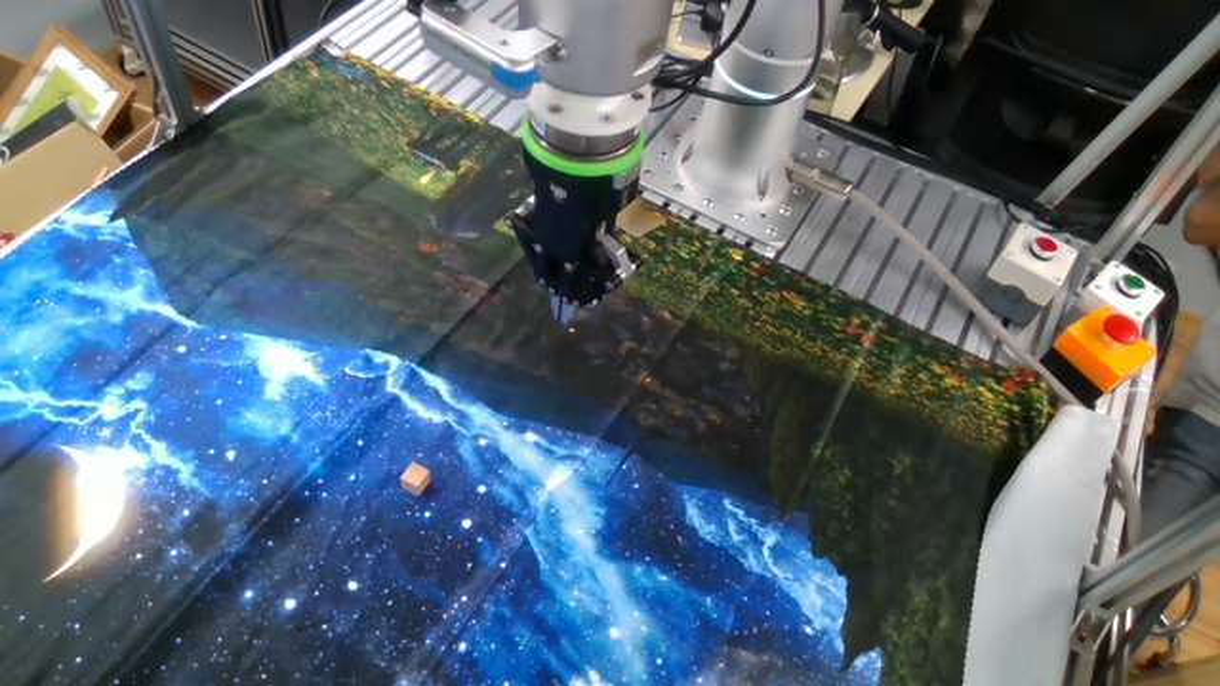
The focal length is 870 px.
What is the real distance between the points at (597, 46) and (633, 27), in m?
0.024
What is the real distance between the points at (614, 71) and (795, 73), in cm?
52.5
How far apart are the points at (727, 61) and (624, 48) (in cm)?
53.7
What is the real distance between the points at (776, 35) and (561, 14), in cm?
51.6
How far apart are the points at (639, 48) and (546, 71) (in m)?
0.060
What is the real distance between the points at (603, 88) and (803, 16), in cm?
48.6
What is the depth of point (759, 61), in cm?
98.5
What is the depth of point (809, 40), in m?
0.961
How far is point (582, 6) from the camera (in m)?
0.500
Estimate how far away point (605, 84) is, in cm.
54.0
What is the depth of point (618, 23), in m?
0.512
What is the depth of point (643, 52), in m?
0.534
